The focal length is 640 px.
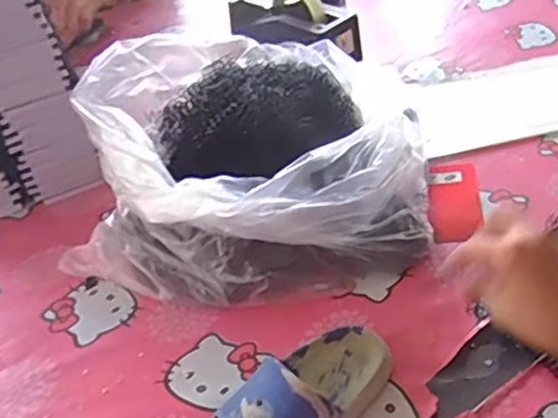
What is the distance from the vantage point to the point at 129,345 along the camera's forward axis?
608 mm

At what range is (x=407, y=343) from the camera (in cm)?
54.2

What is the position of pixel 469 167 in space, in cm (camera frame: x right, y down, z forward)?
(21.7, -4.8, 71.2)

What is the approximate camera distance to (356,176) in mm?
571

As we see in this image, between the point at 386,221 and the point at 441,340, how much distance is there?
12.4cm

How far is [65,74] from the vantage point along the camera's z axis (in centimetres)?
74.9

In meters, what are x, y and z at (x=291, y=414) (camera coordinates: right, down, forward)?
(0.010, 0.148, 0.459)

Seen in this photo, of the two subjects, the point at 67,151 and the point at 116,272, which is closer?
the point at 116,272

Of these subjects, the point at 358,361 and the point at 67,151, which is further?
the point at 67,151

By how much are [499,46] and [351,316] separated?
548 mm

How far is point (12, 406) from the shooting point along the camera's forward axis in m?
0.58

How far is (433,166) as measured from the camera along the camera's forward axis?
73.6 centimetres

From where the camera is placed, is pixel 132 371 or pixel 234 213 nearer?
pixel 234 213

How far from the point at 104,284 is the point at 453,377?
36.2 centimetres

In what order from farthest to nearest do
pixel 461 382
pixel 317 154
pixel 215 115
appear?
pixel 215 115 > pixel 317 154 > pixel 461 382

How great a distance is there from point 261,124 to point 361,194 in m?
0.12

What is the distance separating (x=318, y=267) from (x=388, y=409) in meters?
0.15

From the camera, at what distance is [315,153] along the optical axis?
56.2cm

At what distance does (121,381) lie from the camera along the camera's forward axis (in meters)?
0.58

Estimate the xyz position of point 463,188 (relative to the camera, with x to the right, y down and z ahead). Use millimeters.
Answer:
(206, -24, 697)

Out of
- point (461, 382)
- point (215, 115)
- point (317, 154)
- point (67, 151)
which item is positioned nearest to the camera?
point (461, 382)

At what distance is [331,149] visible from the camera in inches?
22.53

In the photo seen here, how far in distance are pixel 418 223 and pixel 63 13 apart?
2.200 ft
